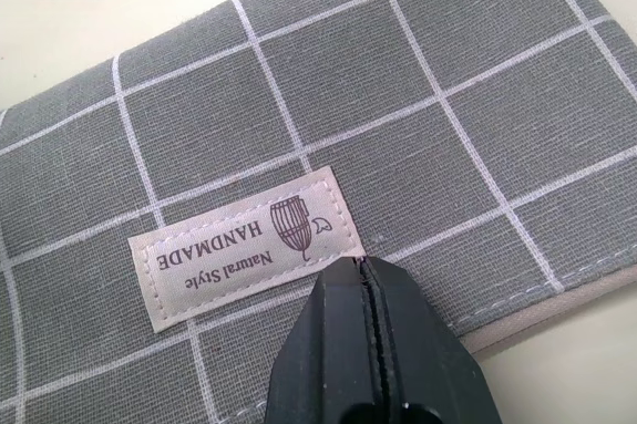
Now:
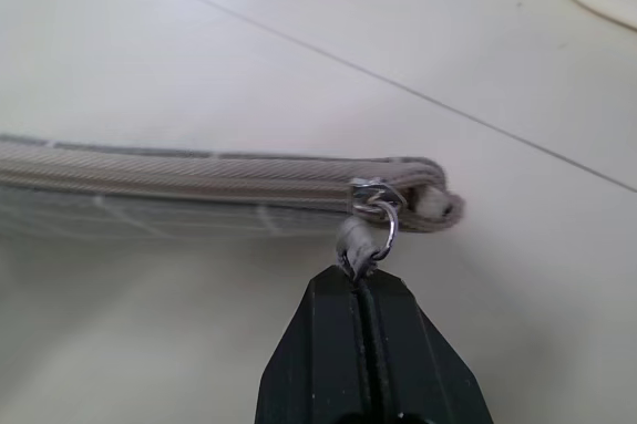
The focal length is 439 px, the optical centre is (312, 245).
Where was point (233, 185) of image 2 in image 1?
moved
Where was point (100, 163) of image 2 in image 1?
moved
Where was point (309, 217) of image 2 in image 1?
moved
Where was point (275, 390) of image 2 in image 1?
on the gripper
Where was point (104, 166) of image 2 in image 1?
moved
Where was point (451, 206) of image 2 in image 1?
moved
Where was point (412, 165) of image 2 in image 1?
moved
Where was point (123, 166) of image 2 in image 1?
moved
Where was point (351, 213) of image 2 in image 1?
moved
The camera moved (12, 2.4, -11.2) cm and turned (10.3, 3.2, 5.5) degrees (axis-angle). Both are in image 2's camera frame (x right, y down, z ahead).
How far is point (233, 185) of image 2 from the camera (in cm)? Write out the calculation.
In image 1: it moved, so can't triangulate
Depth ≈ 8.5 cm
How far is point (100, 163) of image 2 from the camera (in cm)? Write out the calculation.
In image 1: it moved, so can't triangulate
Depth ≈ 9.1 cm
